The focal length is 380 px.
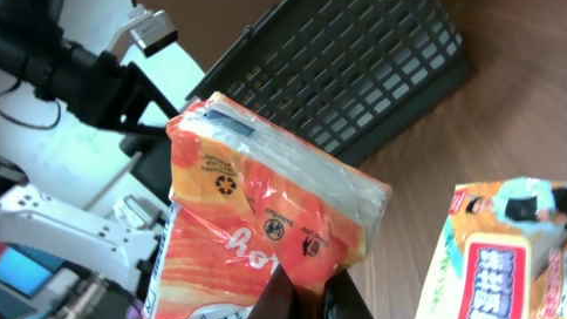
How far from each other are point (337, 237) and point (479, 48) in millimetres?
626

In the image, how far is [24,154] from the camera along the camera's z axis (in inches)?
112.35

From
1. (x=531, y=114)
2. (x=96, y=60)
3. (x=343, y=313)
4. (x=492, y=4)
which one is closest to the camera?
(x=343, y=313)

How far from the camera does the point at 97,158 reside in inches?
111.92

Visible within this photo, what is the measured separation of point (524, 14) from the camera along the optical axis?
1.804ft

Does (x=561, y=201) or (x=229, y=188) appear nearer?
(x=229, y=188)

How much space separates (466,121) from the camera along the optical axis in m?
0.481

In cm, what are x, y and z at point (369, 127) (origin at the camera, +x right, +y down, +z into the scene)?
(14.1, -5.3, 61.0)

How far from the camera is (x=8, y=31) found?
34.8cm

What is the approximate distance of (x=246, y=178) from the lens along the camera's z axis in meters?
0.083

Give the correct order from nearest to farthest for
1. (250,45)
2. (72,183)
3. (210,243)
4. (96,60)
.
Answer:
(210,243) < (96,60) < (250,45) < (72,183)

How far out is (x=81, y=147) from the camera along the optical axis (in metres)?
2.808

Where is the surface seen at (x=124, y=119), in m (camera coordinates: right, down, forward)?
(-0.150, -0.039, 0.371)

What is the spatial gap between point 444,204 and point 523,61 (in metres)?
0.235

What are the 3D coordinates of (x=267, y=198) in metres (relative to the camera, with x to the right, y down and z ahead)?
(-0.003, 0.008, 0.081)

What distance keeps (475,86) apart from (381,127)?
0.154 m

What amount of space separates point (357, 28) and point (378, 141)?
0.188 metres

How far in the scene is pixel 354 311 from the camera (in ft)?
0.222

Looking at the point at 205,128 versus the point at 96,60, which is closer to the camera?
the point at 205,128

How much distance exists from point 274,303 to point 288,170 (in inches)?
1.03

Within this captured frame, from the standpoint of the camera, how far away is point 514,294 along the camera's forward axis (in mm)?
257

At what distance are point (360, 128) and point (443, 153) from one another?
0.539 feet

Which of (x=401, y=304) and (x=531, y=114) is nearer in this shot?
(x=401, y=304)
